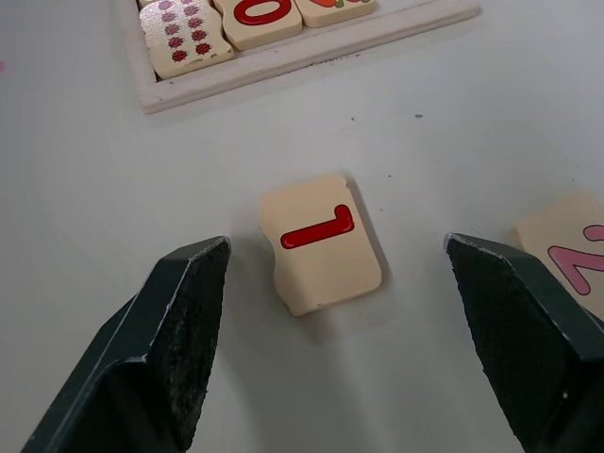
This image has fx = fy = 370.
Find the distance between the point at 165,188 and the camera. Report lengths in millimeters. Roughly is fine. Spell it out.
one hundred fifteen millimetres
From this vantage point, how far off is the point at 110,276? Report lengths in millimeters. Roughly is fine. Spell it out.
one hundred five millimetres
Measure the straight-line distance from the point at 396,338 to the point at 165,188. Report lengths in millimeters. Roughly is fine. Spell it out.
eighty-one millimetres
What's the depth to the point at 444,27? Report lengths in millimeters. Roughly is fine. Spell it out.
one hundred thirty-two millimetres
